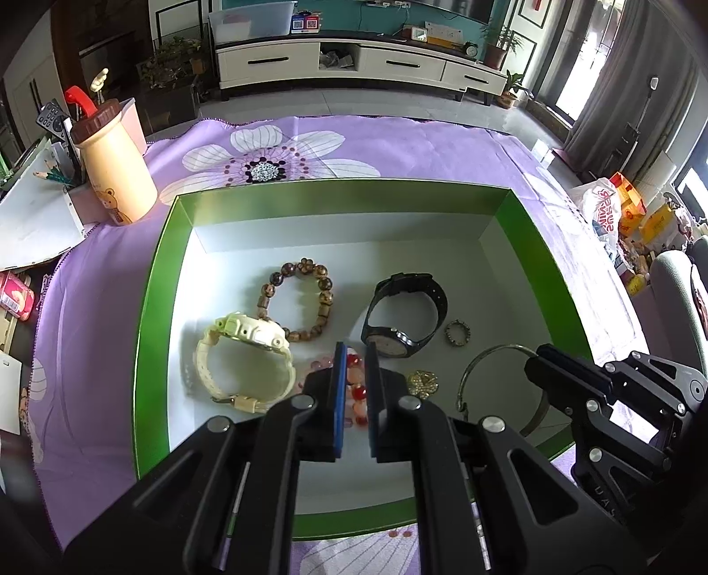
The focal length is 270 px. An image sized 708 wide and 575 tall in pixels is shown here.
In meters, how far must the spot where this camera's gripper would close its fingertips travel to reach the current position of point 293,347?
0.073

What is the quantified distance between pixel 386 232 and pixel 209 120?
1.075 ft

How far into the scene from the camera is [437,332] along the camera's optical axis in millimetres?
204

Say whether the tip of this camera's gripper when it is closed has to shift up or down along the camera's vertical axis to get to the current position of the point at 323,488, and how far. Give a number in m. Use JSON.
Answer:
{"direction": "down", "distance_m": 0.100}

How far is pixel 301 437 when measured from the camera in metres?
0.068

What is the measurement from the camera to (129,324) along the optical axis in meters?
0.175

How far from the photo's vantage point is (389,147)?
1.105ft

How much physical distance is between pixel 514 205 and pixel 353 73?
1664 millimetres

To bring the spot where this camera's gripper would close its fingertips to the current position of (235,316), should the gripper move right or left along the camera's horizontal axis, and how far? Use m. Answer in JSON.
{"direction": "left", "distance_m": 0.072}

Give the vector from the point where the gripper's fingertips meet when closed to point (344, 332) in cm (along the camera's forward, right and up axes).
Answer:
(6.7, -0.7, -0.3)

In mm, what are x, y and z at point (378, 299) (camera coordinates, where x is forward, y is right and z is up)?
(208, 19, -15)

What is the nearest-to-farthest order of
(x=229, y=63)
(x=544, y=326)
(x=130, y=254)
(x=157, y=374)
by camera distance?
(x=157, y=374)
(x=544, y=326)
(x=130, y=254)
(x=229, y=63)

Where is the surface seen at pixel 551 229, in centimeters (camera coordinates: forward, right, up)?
(29.8, 27.1, 7.1)

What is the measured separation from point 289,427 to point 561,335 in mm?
197

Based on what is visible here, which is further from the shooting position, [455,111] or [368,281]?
[455,111]

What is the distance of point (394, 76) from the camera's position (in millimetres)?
1383

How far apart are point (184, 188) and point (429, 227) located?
0.907ft

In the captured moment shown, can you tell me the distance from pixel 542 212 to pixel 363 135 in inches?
11.02

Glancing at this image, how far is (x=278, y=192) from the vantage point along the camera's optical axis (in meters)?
0.178

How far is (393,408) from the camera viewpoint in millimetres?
79

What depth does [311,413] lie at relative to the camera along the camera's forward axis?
2.93 inches

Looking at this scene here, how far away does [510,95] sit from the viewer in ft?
5.469

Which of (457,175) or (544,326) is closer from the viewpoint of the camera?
(544,326)

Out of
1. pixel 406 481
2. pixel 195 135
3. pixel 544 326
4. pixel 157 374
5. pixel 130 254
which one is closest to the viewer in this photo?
pixel 157 374

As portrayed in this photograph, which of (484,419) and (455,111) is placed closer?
(484,419)

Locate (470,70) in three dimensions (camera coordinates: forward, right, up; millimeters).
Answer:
(1367, 822, 1485)

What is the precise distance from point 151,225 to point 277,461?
0.288 m
